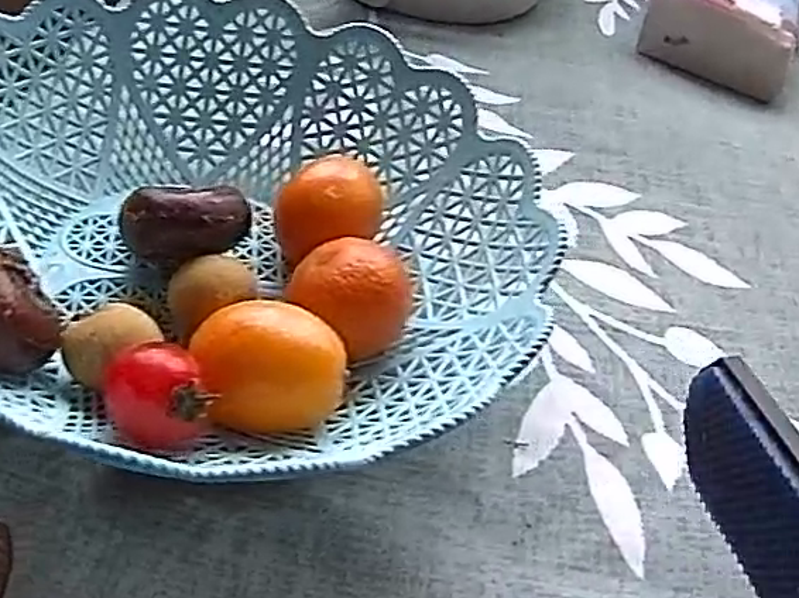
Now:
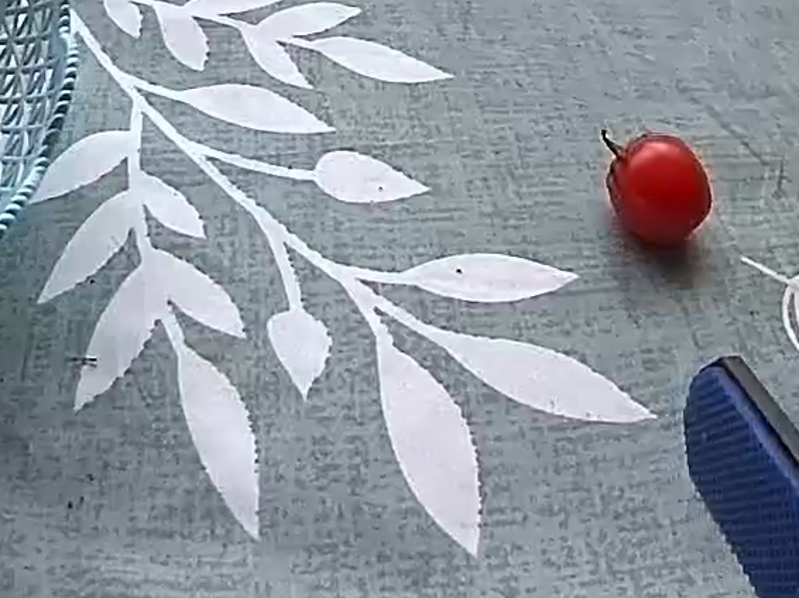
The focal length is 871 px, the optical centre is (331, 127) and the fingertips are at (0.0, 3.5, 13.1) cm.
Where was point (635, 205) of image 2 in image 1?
out of view
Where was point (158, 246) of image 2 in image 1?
[561, 372]
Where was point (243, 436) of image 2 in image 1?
[632, 511]
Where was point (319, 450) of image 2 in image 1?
[682, 526]
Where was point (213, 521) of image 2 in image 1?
[614, 564]
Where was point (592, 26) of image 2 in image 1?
out of view
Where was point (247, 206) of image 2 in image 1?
[621, 356]
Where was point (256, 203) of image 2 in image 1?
[627, 355]
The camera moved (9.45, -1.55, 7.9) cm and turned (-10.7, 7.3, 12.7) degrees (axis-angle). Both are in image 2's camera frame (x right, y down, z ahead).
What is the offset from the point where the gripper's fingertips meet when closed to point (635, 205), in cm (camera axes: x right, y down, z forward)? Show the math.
Same point in image 1: out of view, so can't triangulate
Estimated depth ≈ 20.9 cm
Right of the camera ≈ 7.6 cm
Down from the camera ≈ 2.0 cm
From the fingertips = (right, down, depth) - fingertips = (7.6, 2.0, 20.9) - (0.0, 3.5, 13.1) = (7.6, -1.5, 7.8) cm
Between the fingers? no
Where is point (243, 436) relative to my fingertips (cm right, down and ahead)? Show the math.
Same point in image 1: (632, 511)
Lens distortion: too large to triangulate
Estimated depth ≈ 17.5 cm
Right of the camera ≈ -1.9 cm
Down from the camera ≈ 6.5 cm
From the fingertips = (right, down, depth) - fingertips = (-1.9, 6.5, 17.5) - (0.0, 3.5, 13.1) = (-1.9, 3.0, 4.4) cm
Between the fingers? no
